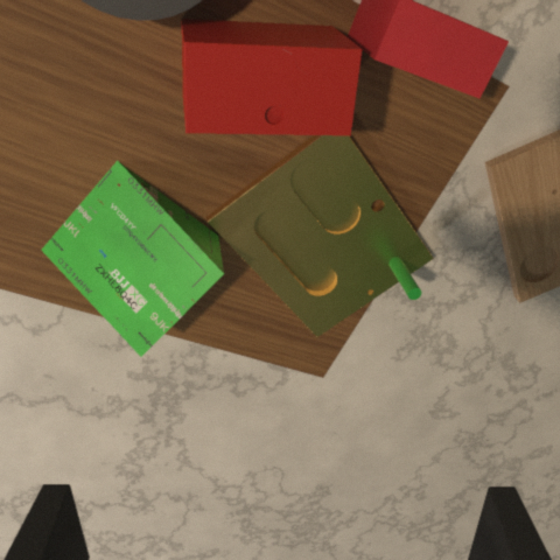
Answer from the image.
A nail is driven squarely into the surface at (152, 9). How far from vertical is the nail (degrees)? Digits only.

0

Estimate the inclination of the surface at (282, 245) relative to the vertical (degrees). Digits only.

90

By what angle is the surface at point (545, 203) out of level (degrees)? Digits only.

0

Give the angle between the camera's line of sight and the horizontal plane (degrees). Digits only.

56

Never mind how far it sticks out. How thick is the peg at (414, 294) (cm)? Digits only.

1

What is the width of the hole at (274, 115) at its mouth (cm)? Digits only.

1

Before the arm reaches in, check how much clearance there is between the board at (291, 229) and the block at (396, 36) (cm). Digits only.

5

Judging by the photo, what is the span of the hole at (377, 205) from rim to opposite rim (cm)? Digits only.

1

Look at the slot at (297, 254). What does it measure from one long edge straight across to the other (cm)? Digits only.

3

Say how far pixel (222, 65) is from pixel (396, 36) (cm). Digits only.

10

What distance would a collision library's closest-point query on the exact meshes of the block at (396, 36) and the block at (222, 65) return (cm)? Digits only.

1

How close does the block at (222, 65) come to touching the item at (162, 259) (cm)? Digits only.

7

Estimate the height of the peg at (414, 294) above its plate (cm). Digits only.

5

